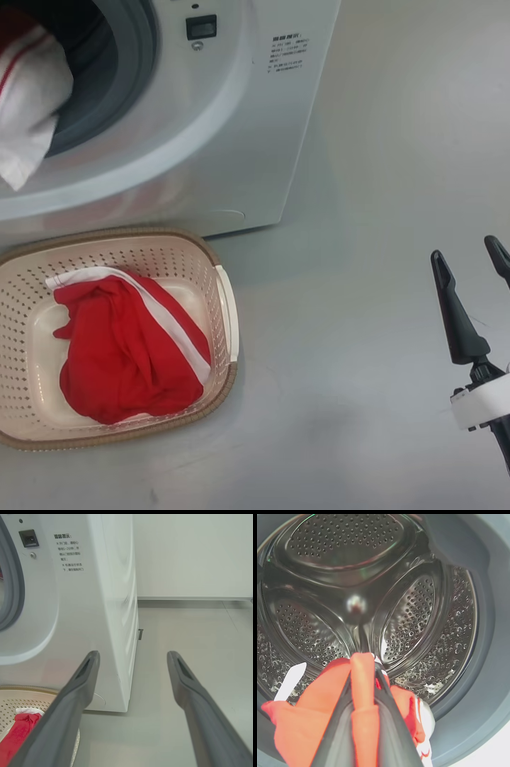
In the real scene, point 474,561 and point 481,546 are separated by 1.5 centimetres, point to point.
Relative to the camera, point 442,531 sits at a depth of 15.0 centimetres.
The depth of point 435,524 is 14.8 centimetres.
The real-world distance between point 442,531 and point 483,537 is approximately 3.2 centimetres.
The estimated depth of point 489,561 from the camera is 15.3 centimetres.
